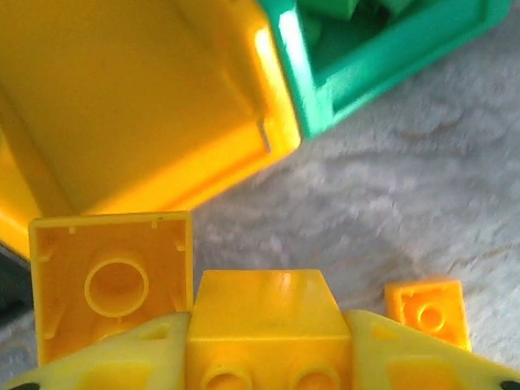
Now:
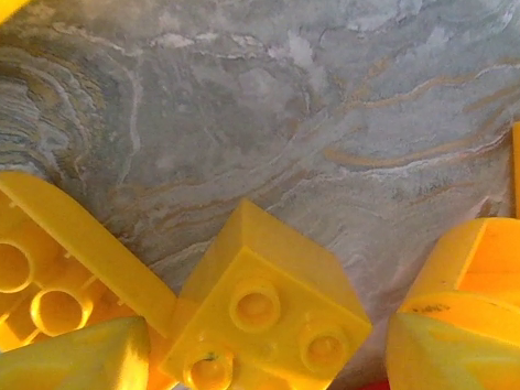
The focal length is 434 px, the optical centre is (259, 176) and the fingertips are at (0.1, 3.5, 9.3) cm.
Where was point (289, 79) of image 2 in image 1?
[270, 259]
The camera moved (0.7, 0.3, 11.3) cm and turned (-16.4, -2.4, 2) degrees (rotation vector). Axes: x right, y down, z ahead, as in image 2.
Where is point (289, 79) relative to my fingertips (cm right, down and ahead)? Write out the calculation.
In image 1: (270, 259)
Lens distortion: small
Without the rotation = (270, 259) rotated by (16.4, 2.4, -2) degrees = (289, 133)
Parallax in y = 133 - 79 = 54 px
Pixels from centre = 133 - 176 = -43 px
Depth = (focal length × move down - pixels from centre × move ahead) / parallax = (434 × 0.3 - (-43) × 11.3) / 54 = (130.2 - (-485.9)) / 54 = 616.1 / 54 = 11.4 cm
Right of the camera = (x - centre x) × depth / focal length = (289 - 259) × 11.4 / 434 = 0.8 cm
Down from the camera = (y - centre y) × depth / focal length = (79 - 176) × 11.4 / 434 = -2.5 cm
Offset = (right, down, depth) - fingertips = (0.8, -2.5, 11.4) - (0.1, 3.5, 9.3) = (0.7, -6.0, 2.1) cm
Between the fingers? no
